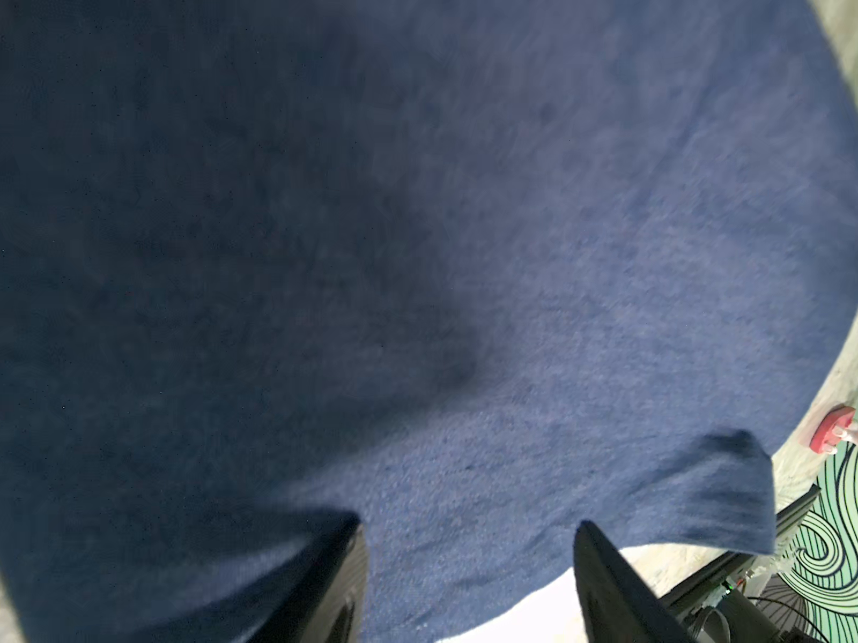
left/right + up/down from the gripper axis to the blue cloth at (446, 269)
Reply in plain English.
0.4 centimetres to the left and 6.3 centimetres up, then it's aligned.
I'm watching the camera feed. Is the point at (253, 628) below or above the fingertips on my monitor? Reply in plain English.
The point at (253, 628) appears below the fingertips in the image.
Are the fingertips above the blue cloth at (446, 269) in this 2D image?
No.
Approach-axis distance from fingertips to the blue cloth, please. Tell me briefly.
About 1.6 centimetres.
